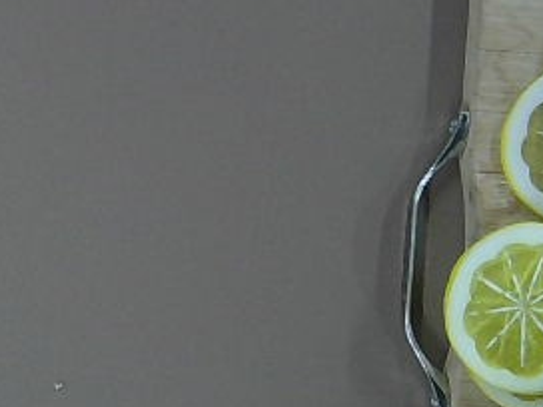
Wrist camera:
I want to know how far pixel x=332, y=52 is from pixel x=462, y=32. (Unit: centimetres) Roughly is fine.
I get 5 centimetres.
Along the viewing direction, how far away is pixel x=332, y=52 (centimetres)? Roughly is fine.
36 centimetres from the camera.
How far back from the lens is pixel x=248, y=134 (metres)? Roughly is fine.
I'd estimate 0.36 metres.
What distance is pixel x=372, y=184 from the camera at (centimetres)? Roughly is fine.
Around 36 centimetres.
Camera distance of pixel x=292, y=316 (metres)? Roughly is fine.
Estimated at 0.36 metres.
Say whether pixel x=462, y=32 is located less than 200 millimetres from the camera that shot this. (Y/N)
N
